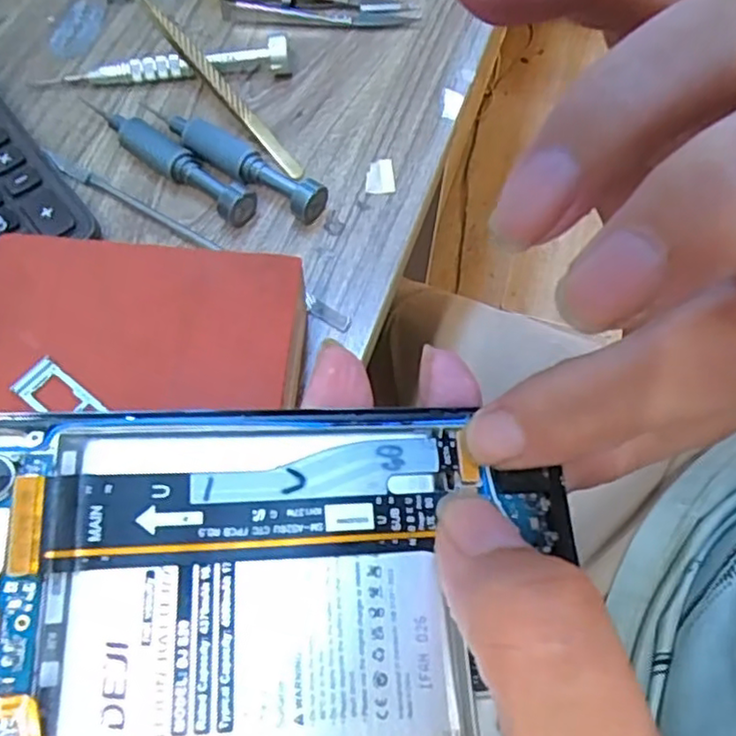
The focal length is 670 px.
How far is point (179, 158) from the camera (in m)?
0.300
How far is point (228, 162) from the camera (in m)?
0.300
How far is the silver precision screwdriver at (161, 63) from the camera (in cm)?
33.2
